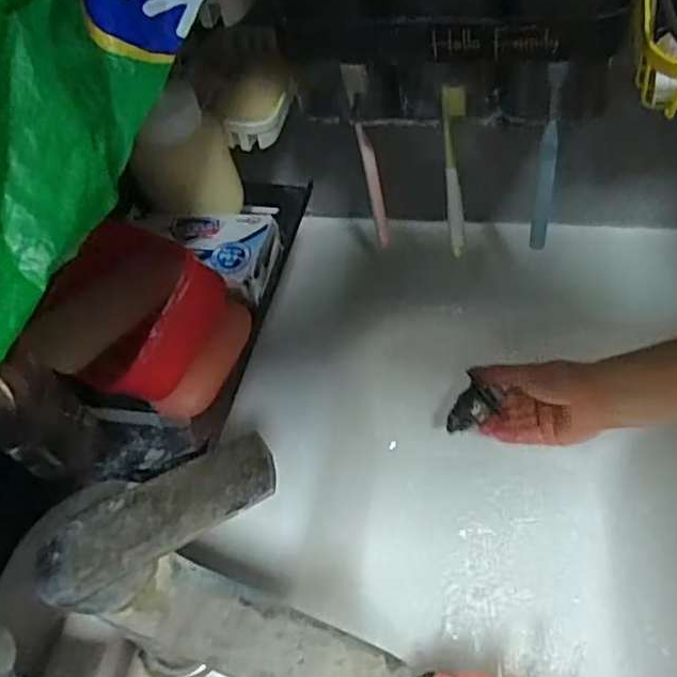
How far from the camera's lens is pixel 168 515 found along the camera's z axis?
31.0 cm

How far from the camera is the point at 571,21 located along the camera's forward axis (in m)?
0.331

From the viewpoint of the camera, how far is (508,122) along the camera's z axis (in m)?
0.403

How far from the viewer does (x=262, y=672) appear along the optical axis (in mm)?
309

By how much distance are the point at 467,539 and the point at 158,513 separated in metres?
0.362

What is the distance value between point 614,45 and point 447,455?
0.402 m

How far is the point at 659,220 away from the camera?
587 millimetres

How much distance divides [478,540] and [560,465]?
0.105m

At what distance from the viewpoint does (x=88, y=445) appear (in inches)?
14.60

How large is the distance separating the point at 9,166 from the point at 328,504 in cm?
49.1

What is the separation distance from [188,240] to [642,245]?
43.6 cm

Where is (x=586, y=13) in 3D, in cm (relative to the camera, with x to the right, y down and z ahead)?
(14.0, -18.3, 32.5)

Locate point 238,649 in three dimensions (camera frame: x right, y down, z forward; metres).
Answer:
(-0.044, 0.142, 0.315)

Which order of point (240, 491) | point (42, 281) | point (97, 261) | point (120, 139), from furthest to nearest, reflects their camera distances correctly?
point (97, 261), point (240, 491), point (120, 139), point (42, 281)

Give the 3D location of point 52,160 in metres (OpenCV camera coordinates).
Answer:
(-0.070, -0.044, 0.160)

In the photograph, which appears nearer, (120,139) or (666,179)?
(120,139)

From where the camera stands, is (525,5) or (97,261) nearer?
(525,5)

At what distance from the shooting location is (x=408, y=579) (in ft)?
1.907

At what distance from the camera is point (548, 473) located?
1.975 feet

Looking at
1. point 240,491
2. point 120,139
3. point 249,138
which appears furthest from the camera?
point 249,138

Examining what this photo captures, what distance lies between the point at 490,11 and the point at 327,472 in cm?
42.0

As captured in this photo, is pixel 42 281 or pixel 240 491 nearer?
pixel 42 281

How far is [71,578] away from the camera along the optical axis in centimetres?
31.1
